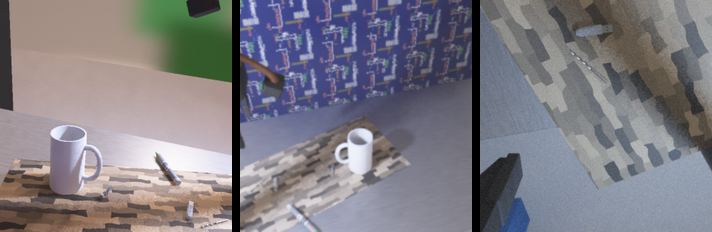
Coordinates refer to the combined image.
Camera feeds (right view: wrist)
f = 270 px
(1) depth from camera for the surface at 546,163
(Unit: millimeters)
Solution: Around 1417 mm.
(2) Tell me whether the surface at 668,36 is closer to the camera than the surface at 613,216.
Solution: Yep.
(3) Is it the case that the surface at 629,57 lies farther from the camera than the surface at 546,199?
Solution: Nope.
